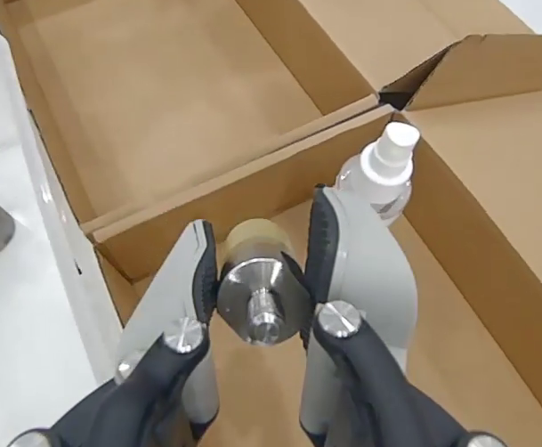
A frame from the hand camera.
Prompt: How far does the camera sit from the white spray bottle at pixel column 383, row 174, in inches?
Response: 7.9 inches

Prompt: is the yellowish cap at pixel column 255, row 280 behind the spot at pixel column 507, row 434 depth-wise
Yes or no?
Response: no

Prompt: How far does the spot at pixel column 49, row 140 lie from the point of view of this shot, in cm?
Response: 28.0 centimeters

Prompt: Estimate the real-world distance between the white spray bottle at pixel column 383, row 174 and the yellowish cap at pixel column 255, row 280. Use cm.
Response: 11.6 centimeters

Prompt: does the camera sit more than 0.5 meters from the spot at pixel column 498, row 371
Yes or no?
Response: no

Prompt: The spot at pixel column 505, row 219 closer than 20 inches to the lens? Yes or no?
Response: yes

